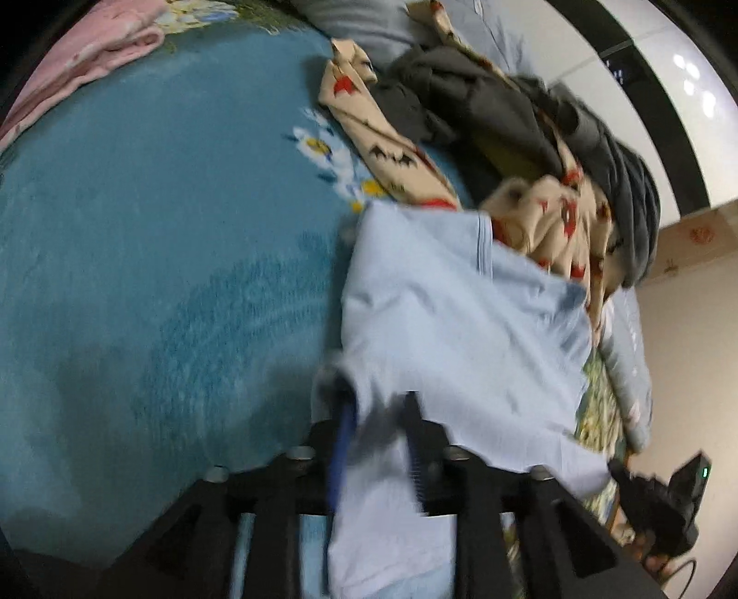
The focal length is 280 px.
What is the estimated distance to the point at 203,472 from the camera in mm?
128

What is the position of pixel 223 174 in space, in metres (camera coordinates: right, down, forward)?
(-0.114, -0.113, 0.171)

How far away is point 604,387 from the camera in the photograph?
507 mm

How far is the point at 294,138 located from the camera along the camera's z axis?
21.1 cm

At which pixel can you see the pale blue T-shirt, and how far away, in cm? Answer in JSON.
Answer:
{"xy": [461, 332], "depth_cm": 22.3}

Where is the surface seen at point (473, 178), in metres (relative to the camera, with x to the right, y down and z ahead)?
(0.128, -0.188, 0.316)

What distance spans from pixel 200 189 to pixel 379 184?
163 mm

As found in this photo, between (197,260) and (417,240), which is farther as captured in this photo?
(417,240)

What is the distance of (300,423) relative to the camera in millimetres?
168

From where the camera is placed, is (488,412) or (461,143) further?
(461,143)

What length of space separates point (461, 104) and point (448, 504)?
1.215 feet

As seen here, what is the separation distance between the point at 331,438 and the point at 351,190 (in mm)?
212

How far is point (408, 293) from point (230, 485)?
6.42 inches

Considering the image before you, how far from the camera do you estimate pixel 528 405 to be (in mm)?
256

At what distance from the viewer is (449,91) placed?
0.805ft

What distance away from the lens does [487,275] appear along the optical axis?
0.25 meters

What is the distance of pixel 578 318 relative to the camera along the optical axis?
0.29 meters
